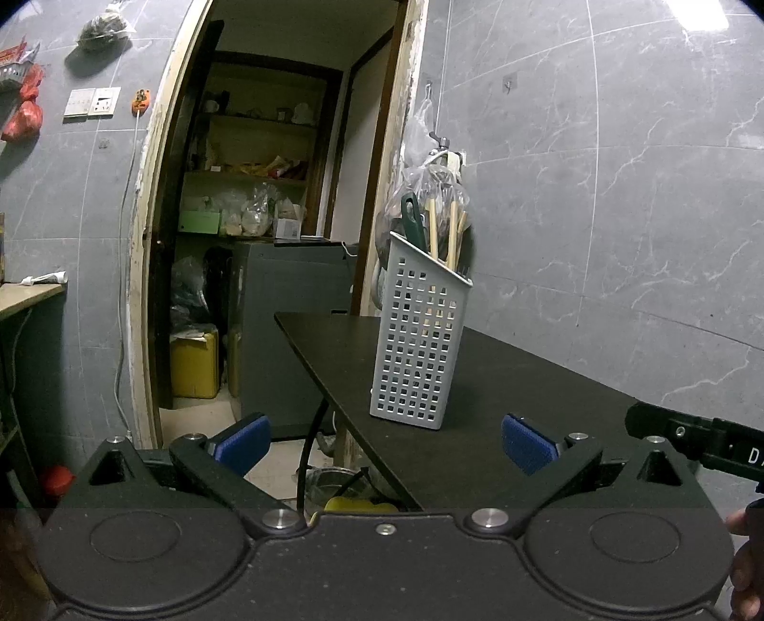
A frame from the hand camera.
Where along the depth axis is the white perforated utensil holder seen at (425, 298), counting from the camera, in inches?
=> Approx. 12.1 inches.
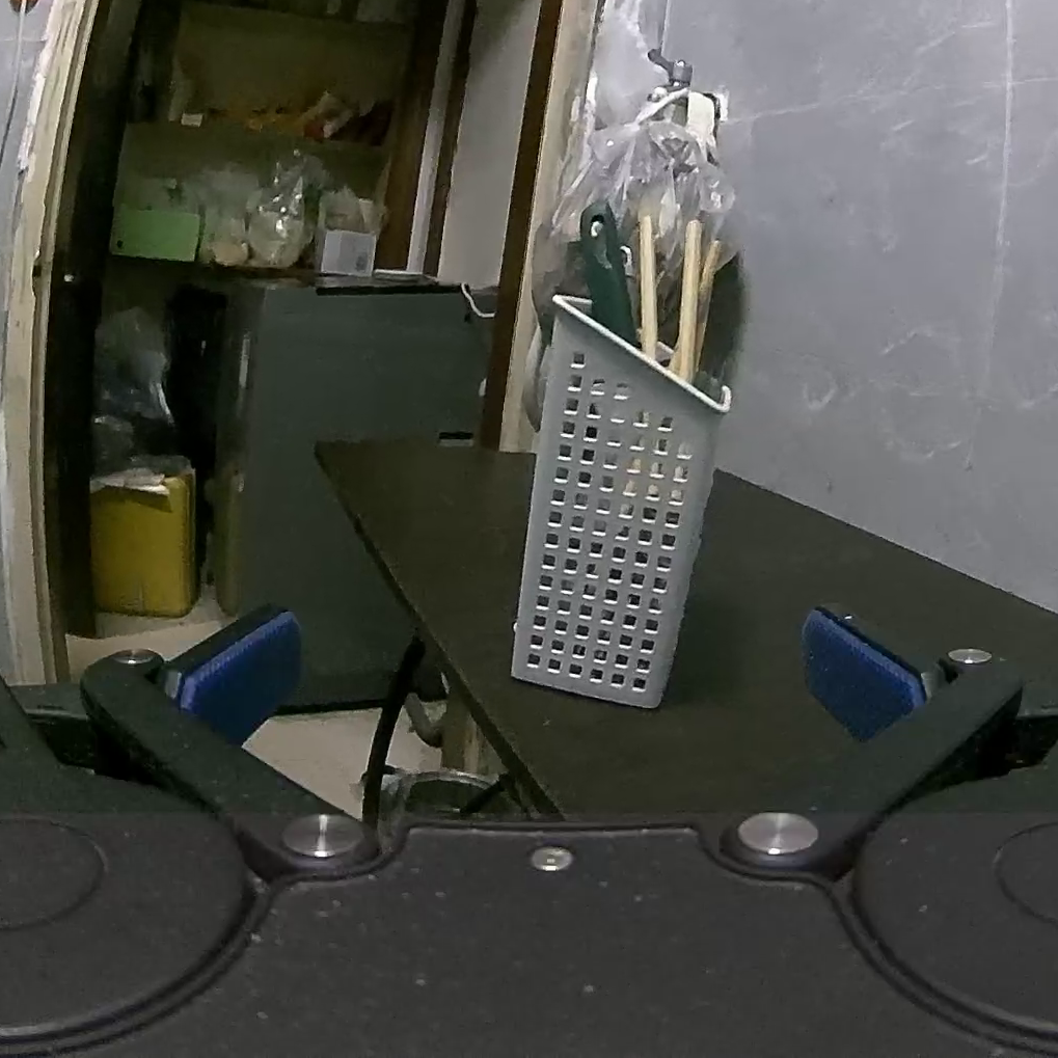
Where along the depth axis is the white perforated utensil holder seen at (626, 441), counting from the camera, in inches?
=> Approx. 12.6 inches.
